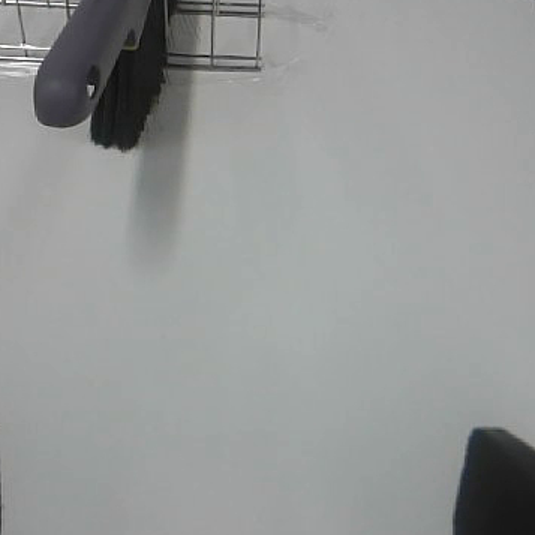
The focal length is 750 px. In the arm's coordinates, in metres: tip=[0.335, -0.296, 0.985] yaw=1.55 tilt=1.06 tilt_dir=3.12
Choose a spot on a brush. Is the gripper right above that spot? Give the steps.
Brush: pixel (107, 38)
Where the gripper would land: below the picture
Error right in the picture ≈ -0.057 m
Error up in the picture ≈ 0.293 m
Picture right, in the arm's axes = (cos(yaw), sin(yaw)) = (cos(1.55), sin(1.55)) = (0.021, 1.000)
Picture up, in the arm's axes = (-sin(yaw), cos(yaw)) = (-1.000, 0.021)
Move = error right × picture right + error up × picture up = -0.057 × (0.021, 1.000) + 0.293 × (-1.000, 0.021) = (-0.294, -0.051) m
Goal = tip + move = (0.335, -0.296) + (-0.294, -0.051) = (0.041, -0.347) m
Distance to move = √((-0.294)² + (-0.051)²) = 0.298 m
Lined up (within 0.02 m)? 0.298 ≥ 0.02, so no
